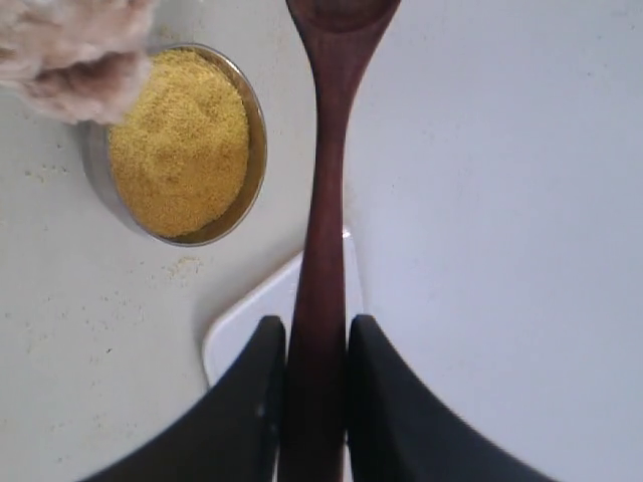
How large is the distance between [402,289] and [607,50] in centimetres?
34.8

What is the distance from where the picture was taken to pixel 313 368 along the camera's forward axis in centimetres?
9.8

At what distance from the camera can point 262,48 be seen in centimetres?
47.7

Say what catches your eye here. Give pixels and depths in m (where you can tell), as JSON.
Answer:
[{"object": "dark reddish-brown wooden spoon", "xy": [327, 181], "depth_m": 0.108}, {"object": "fuzzy light-brown teddy bear", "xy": [75, 55]}, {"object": "flat white plastic tray", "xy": [252, 321]}]

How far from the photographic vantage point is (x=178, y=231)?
1.177ft

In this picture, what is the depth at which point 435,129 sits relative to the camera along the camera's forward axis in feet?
1.76

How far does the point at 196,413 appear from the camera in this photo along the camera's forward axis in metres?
0.08

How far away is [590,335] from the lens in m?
0.51

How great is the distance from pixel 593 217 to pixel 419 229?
0.605ft

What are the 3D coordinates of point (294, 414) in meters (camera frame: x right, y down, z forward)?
(-0.005, 0.038, 0.097)

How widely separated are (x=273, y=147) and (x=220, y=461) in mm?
456

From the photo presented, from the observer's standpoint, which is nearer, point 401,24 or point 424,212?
point 401,24

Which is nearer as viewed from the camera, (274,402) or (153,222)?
(274,402)

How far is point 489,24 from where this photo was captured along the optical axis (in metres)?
0.47

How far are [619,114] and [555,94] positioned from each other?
55 mm

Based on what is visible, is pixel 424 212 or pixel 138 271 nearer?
pixel 138 271

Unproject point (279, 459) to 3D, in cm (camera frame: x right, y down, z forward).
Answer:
(-0.8, 4.6, 9.6)

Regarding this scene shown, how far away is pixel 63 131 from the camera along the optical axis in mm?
330
